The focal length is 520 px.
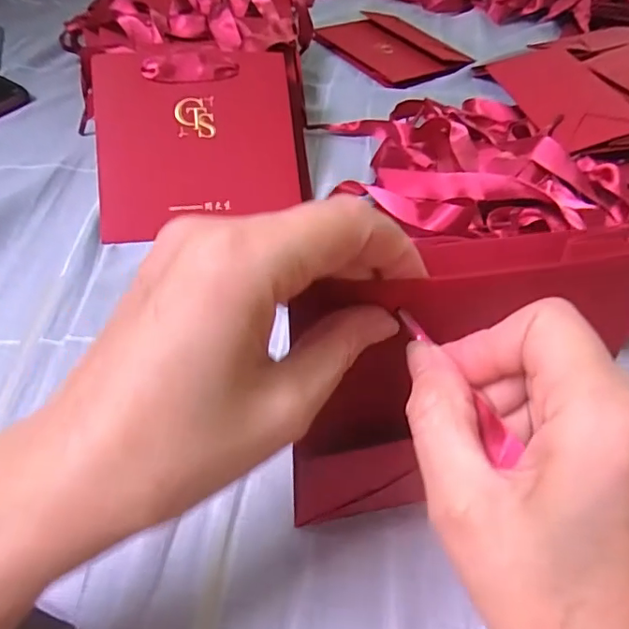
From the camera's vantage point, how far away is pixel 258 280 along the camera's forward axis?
0.12 metres

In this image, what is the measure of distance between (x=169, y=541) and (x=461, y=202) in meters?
0.27

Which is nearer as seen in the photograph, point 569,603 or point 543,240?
point 569,603

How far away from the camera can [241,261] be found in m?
0.12

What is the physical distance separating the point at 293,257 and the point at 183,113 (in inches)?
11.48

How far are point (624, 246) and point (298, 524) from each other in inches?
7.22

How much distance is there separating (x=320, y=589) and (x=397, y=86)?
0.48 meters

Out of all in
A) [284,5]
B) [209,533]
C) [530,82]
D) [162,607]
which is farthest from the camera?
[284,5]

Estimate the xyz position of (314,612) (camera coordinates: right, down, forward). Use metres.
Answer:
(0.000, 0.128, 0.225)

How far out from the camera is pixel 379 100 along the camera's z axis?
514 millimetres

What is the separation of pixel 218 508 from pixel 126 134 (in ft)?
0.85

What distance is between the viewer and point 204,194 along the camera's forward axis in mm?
372

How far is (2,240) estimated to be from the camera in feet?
1.13

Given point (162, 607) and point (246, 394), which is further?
point (162, 607)

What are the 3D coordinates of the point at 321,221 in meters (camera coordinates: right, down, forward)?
(0.002, -0.024, 0.135)

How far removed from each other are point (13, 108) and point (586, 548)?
50.9 cm

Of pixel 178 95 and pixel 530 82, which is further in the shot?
pixel 530 82

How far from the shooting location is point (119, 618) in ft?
0.72

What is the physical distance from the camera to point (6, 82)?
17.98 inches

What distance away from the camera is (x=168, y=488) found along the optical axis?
0.405ft

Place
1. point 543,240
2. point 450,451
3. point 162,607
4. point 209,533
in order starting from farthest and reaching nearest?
point 209,533, point 162,607, point 543,240, point 450,451

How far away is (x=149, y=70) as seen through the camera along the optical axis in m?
0.38

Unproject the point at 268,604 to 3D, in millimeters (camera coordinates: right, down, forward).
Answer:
(-20, 125, 227)
